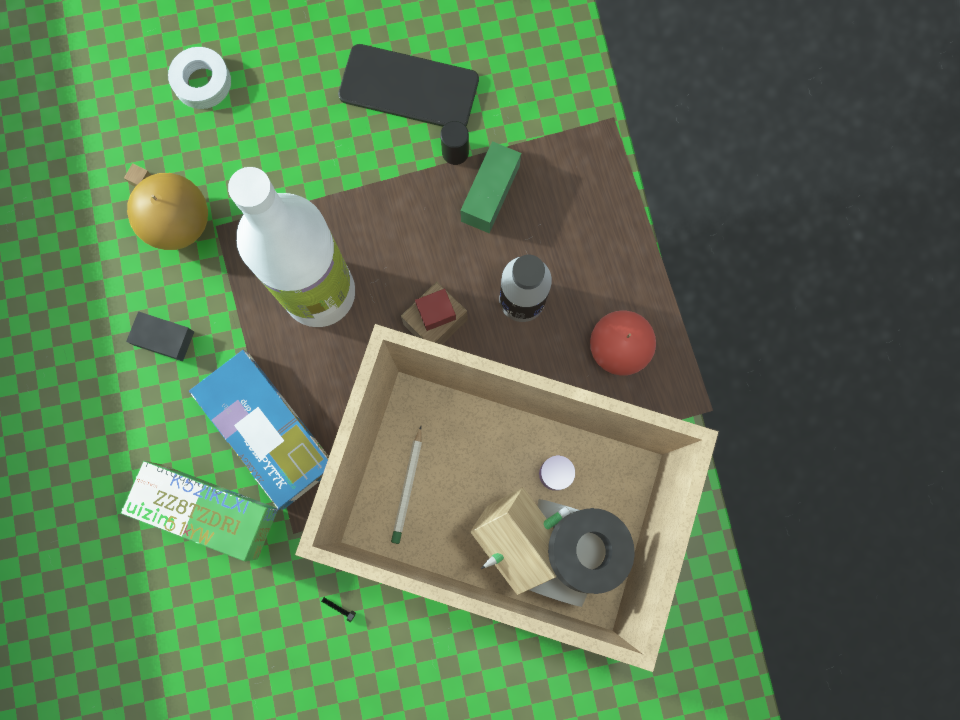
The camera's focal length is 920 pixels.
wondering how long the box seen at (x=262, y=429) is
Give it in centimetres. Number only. 15.1
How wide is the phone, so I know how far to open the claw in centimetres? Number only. 6.8
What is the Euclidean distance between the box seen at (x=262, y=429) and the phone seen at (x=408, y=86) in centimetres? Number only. 39.6
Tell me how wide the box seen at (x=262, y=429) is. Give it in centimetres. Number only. 6.8
